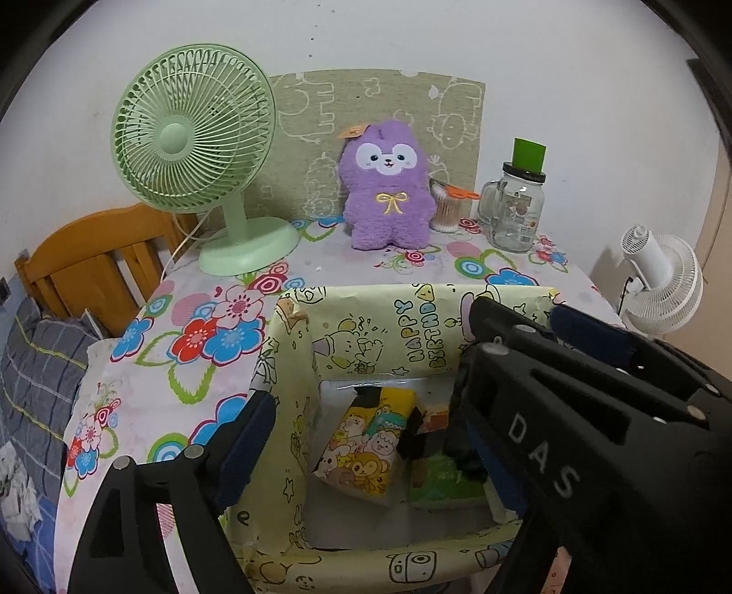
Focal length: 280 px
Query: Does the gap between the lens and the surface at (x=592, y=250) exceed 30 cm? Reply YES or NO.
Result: YES
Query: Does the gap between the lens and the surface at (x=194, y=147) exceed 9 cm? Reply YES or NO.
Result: YES
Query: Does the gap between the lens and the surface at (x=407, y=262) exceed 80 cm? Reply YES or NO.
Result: NO
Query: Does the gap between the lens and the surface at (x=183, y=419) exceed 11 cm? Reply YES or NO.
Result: YES
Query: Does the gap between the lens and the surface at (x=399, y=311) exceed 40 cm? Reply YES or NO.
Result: NO
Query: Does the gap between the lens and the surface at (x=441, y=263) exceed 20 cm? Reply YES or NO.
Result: YES
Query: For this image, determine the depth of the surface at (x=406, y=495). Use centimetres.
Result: 15.6 cm
